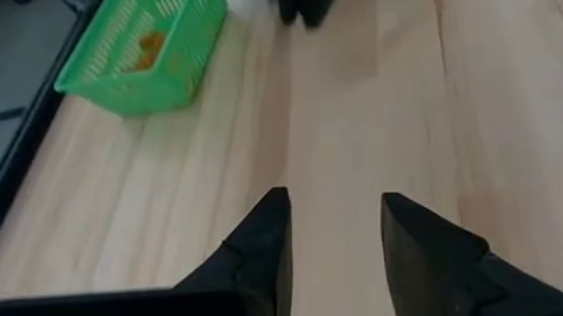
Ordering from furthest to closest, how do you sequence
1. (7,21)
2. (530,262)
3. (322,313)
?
1. (7,21)
2. (322,313)
3. (530,262)

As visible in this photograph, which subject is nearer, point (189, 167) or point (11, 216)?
point (189, 167)

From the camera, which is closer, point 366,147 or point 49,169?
point 366,147

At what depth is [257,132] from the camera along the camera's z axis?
339mm

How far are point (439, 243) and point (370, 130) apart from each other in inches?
8.64

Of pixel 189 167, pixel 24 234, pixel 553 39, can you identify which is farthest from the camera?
pixel 24 234

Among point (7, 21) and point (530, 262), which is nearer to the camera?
point (530, 262)

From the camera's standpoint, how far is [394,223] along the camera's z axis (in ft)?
0.302

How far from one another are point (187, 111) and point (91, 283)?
0.149 m

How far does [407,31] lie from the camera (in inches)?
12.74

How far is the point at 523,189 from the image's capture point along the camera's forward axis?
0.750 feet

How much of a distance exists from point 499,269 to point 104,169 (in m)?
0.375

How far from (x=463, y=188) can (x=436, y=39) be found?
0.388ft

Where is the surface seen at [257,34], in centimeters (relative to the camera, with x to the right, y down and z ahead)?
(-2.1, -11.1, 40.3)

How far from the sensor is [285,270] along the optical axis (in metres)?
0.073

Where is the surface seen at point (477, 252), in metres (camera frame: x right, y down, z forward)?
(0.033, 0.016, 0.074)

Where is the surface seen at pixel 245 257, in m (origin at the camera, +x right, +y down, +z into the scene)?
(-0.005, 0.015, 0.071)

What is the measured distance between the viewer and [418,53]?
0.308m

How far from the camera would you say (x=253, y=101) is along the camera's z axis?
1.173 ft

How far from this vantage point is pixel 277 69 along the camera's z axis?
1.200 ft

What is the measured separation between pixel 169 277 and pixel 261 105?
0.457 ft

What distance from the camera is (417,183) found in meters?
0.259

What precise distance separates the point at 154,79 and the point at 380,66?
173 mm
